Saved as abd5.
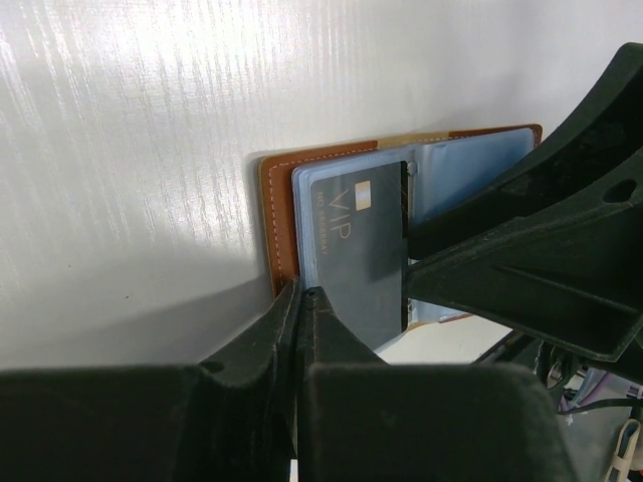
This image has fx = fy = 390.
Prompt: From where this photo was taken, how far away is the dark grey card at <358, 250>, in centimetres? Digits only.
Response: 16.6

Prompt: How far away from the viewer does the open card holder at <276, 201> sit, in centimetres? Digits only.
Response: 14.1

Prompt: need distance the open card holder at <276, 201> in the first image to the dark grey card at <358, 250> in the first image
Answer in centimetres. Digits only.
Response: 4.4

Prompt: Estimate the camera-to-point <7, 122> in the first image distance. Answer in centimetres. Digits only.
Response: 9.4

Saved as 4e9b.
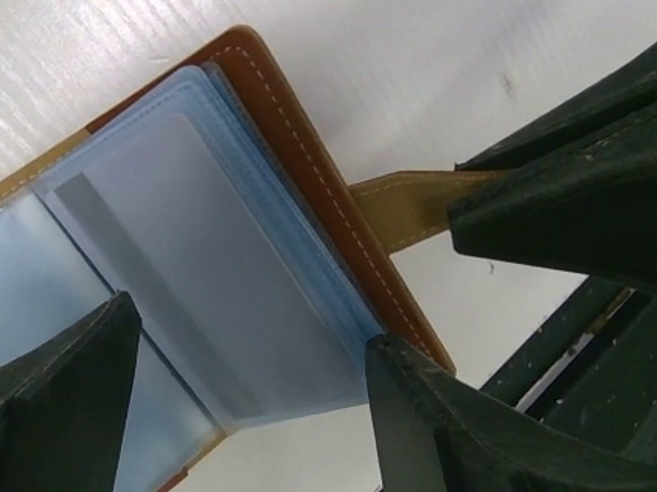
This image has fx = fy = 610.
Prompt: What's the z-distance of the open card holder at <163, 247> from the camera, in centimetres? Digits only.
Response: 15.4

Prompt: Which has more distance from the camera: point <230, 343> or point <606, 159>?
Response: point <230, 343>

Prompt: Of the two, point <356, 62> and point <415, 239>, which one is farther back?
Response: point <356, 62>

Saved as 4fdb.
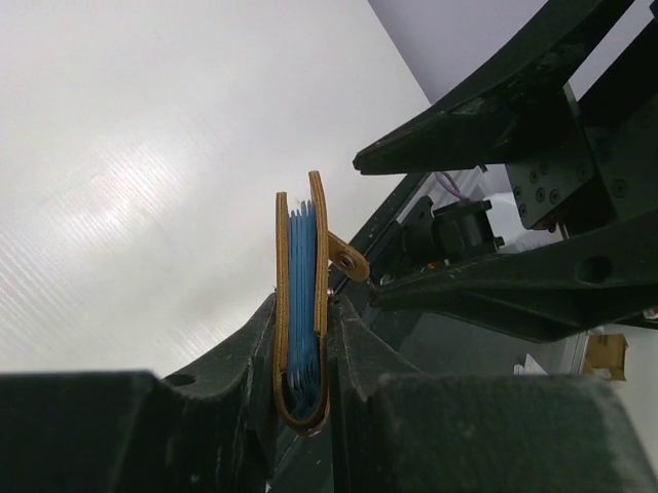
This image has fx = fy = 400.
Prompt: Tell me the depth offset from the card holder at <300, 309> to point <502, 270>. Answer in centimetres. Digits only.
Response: 2.1

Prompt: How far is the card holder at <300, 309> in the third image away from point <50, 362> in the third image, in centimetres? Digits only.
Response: 30.5

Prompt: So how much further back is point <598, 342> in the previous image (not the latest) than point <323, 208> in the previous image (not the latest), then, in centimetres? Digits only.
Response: 12.8

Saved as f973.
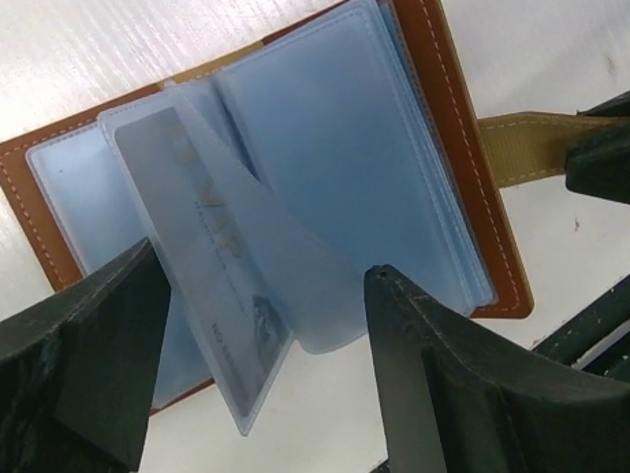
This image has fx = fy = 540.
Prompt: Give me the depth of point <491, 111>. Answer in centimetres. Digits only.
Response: 21.0

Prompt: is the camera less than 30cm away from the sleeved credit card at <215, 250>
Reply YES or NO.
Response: YES

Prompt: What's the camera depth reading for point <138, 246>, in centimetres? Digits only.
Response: 14.1

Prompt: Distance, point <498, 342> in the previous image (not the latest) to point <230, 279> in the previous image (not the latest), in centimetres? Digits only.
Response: 51.4

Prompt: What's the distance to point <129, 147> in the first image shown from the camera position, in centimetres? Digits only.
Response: 11.2

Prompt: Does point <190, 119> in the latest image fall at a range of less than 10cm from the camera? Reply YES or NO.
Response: NO

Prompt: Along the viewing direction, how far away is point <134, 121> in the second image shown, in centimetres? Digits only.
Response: 13.8

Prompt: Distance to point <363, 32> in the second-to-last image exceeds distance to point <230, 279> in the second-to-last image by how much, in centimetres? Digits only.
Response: 23.4

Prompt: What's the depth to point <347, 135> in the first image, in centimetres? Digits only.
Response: 15.9

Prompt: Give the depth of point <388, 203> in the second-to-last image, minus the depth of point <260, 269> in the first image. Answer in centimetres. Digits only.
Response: 46.3

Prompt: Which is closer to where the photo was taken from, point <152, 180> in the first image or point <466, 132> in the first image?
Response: point <152, 180> in the first image

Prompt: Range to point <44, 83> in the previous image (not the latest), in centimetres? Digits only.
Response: 35.4

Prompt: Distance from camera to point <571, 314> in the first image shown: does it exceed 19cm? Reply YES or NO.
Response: NO

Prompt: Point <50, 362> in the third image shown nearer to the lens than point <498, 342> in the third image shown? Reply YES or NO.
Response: YES

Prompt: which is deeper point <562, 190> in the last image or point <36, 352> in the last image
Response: point <562, 190> in the last image

